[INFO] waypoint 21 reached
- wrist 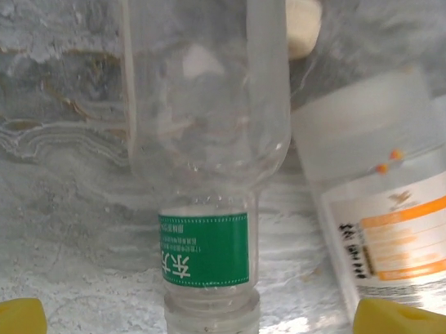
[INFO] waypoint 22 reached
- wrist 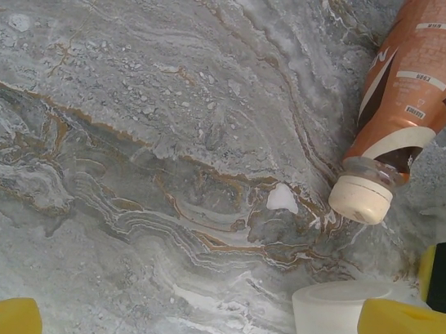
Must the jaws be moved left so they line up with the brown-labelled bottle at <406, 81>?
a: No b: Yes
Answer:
a
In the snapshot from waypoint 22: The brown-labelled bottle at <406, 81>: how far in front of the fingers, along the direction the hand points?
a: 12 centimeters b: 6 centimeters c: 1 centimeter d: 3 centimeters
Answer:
a
